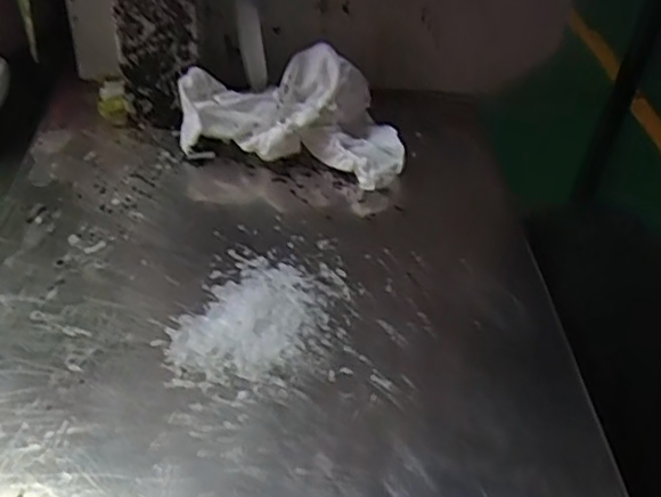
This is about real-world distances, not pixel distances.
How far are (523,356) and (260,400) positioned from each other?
10.6 cm

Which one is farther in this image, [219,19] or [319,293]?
[219,19]

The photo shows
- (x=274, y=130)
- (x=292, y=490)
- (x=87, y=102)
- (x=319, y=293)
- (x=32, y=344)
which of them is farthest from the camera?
(x=87, y=102)

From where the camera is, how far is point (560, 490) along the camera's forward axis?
23.3 centimetres

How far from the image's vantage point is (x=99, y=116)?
368 millimetres

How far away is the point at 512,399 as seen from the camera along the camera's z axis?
25.9 cm

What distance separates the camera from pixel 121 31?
331 millimetres

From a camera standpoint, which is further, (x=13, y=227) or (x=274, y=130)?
(x=274, y=130)

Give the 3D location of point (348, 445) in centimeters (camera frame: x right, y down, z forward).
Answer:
(0.6, 6.6, 23.5)

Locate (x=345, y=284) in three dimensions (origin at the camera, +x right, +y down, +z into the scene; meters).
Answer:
(0.006, 0.015, 0.290)

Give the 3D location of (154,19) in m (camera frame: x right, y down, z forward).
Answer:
(-0.082, -0.107, 0.327)

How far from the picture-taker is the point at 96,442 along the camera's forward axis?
0.23 meters

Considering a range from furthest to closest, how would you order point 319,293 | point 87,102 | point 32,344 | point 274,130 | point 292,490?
point 87,102 > point 274,130 > point 319,293 > point 32,344 > point 292,490

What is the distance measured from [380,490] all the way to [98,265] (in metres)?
0.15

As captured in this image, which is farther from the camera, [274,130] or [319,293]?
[274,130]

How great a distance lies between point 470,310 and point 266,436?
0.338 feet

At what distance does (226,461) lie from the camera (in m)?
0.23

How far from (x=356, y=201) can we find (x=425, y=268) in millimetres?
54

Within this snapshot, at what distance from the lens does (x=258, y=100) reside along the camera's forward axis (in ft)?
1.11

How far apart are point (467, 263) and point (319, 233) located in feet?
0.22

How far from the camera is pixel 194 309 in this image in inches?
10.83

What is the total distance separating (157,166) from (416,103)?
0.488ft

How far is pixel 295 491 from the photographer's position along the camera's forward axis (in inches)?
8.77
